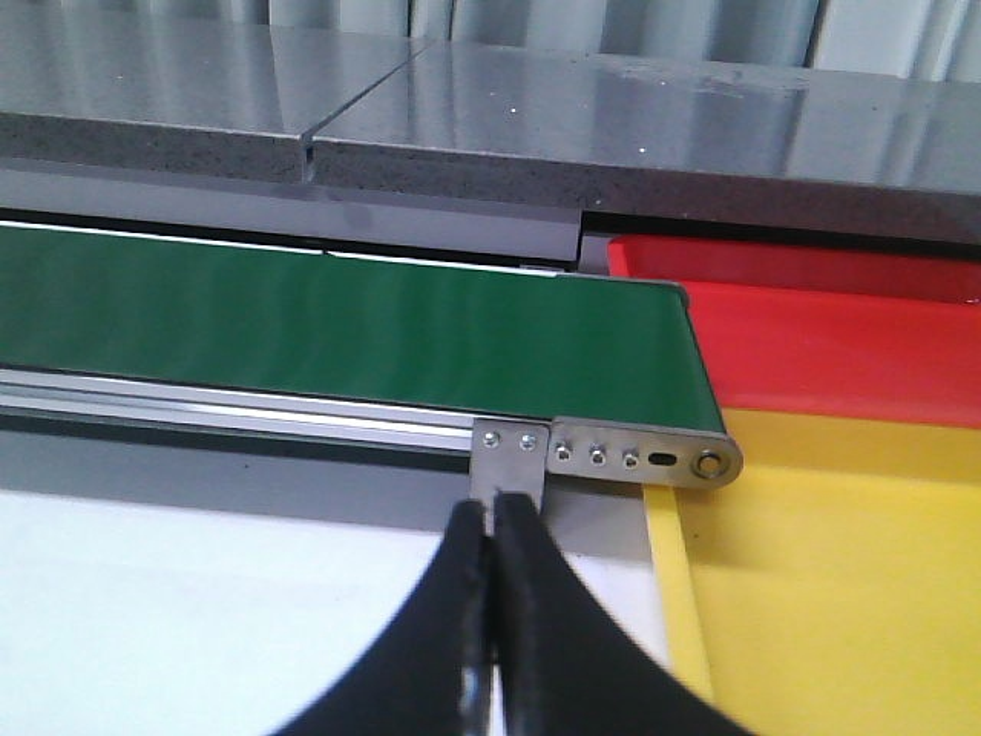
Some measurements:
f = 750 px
Would a person carrying the yellow tray at pixel x=822, y=575 over to the green conveyor belt at pixel x=94, y=302 have to move it toward the right or the left side of the photo?
[A] left [B] right
=> A
Determine whether the green conveyor belt at pixel x=94, y=302 is down or up from the yellow tray at pixel x=822, y=575 in the image.
[A] down [B] up
=> B
